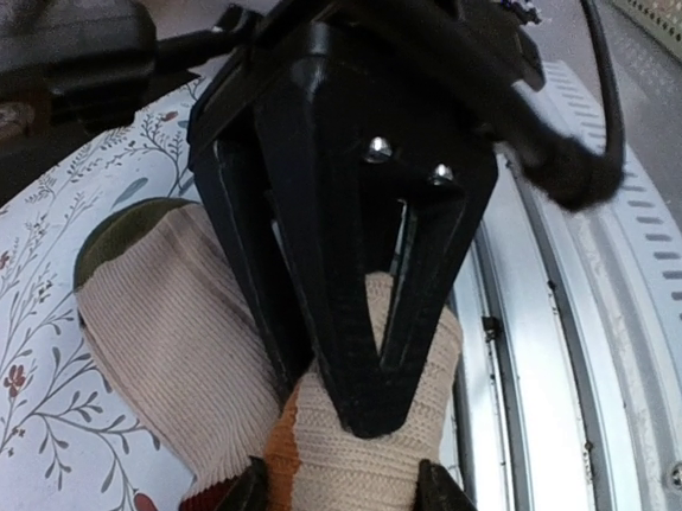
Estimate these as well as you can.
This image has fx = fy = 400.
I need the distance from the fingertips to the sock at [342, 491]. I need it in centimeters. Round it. Distance is 2 cm.
